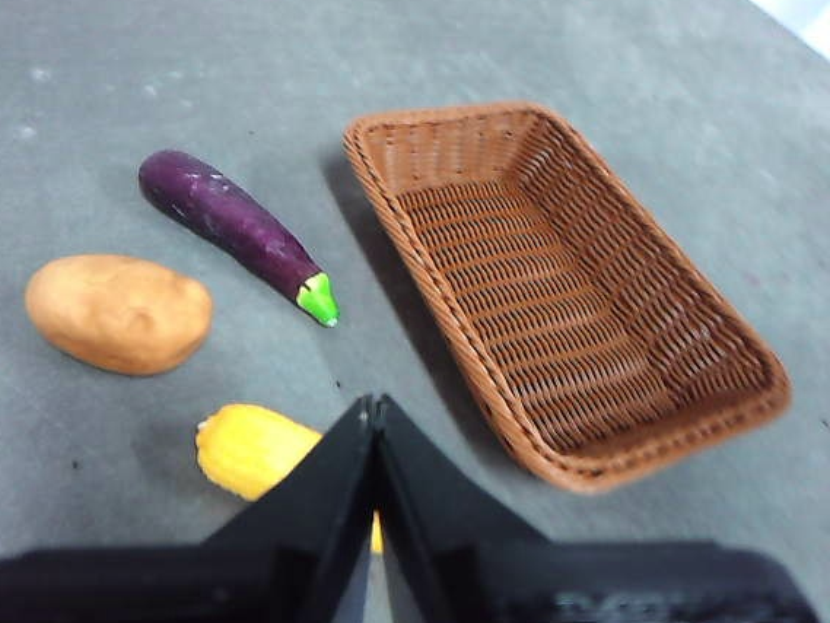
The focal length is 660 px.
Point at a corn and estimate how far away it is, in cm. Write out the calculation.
Pixel: (254, 451)
Endpoints: (230, 491), (270, 410)
Apparent size = sqrt((270 - 230)**2 + (491 - 410)**2) = 90 px
Actual size ~ 4.2 cm
Distance from the camera = focal length * actual size / apparent size = 660 * 4.2 / 90 = 30.8 cm
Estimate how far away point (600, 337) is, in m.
0.46
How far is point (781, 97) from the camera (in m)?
0.80
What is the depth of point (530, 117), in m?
0.54
